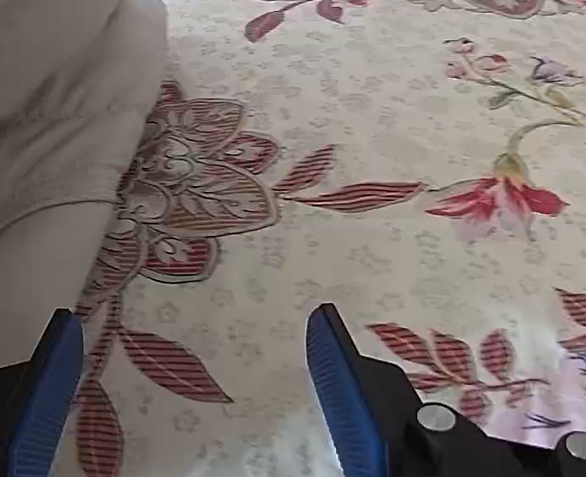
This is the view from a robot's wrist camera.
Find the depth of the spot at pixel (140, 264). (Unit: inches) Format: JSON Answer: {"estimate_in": 7}
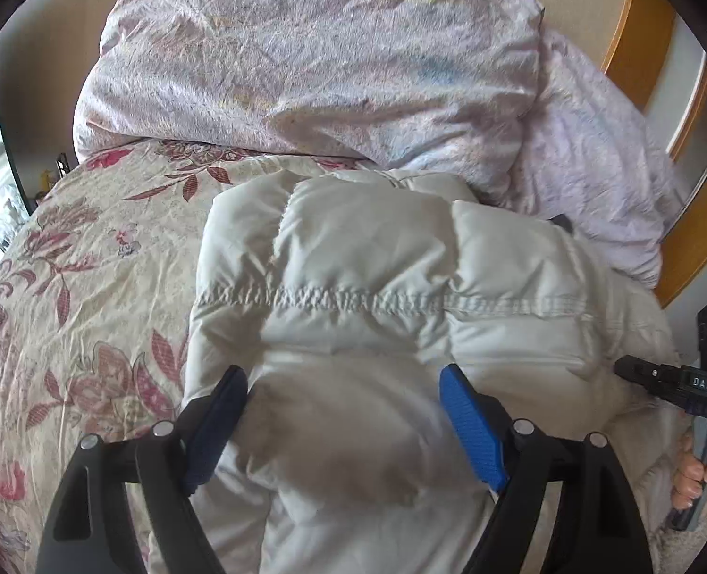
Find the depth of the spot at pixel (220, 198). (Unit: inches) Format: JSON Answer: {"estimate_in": 6}
